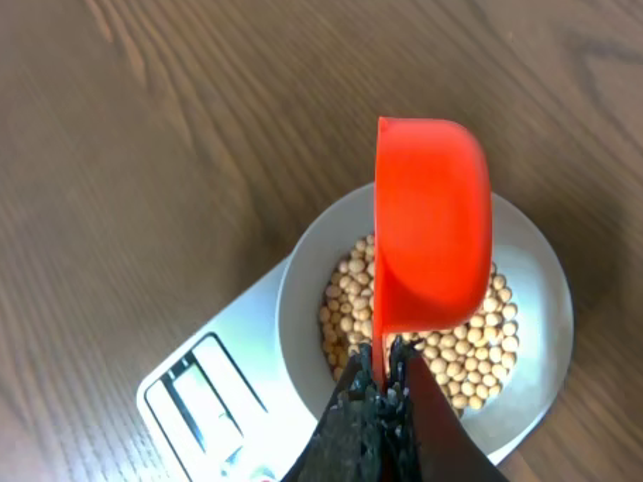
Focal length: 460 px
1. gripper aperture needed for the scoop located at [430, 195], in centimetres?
It's about 2.7 centimetres across.
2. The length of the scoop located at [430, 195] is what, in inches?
It's 2.0 inches long.
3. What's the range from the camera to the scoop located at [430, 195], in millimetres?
The depth is 102 millimetres.
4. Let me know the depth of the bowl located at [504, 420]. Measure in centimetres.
Around 18.2 centimetres.
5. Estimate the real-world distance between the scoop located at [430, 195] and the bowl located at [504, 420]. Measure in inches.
approx 4.8 inches
